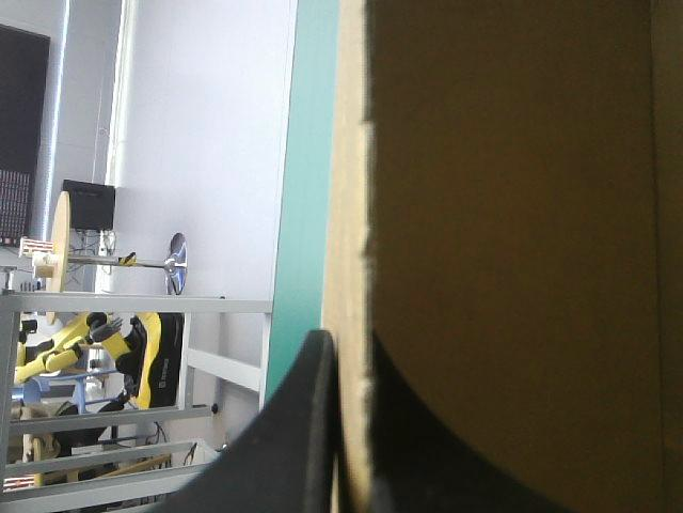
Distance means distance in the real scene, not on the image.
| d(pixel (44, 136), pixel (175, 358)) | 2140mm |
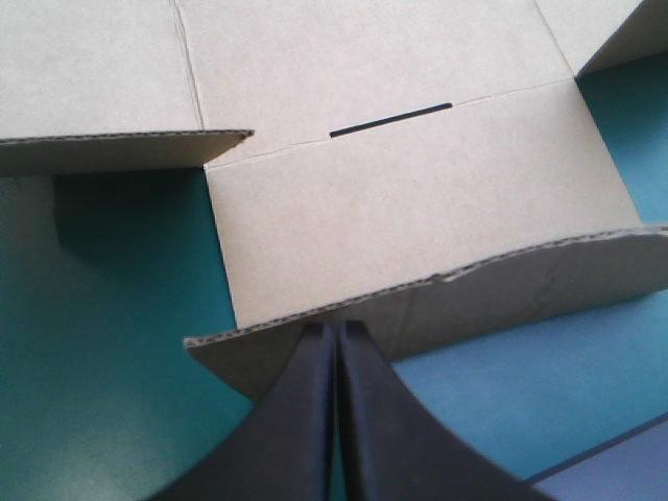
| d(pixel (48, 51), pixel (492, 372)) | 257mm |
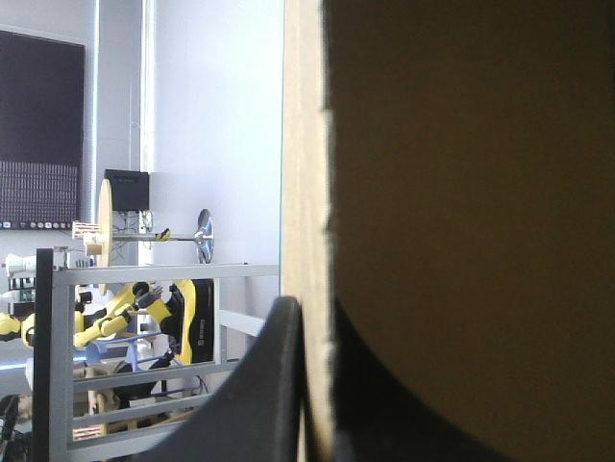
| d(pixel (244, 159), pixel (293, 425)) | 2795mm |
